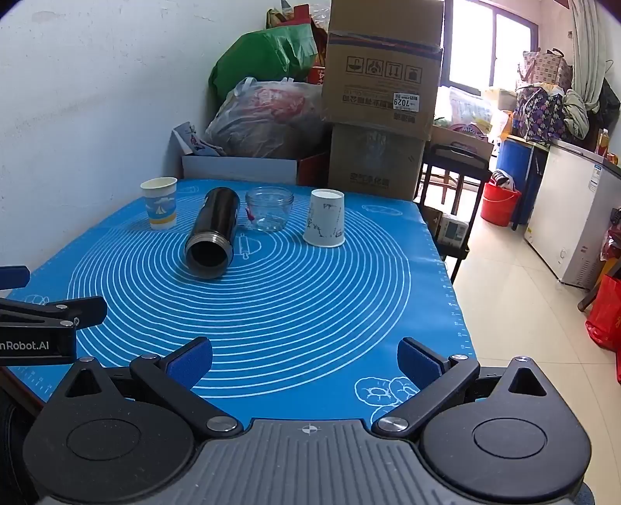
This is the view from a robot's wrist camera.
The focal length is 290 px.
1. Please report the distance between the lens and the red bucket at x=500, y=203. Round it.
187 cm
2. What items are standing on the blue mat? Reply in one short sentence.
There are two paper cups, a black flask and a clear glass bowl.
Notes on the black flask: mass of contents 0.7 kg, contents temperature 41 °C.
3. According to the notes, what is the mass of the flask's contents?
0.7 kg
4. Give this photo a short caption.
Robot arms facing a blue-covered table
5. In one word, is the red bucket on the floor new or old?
Unknown
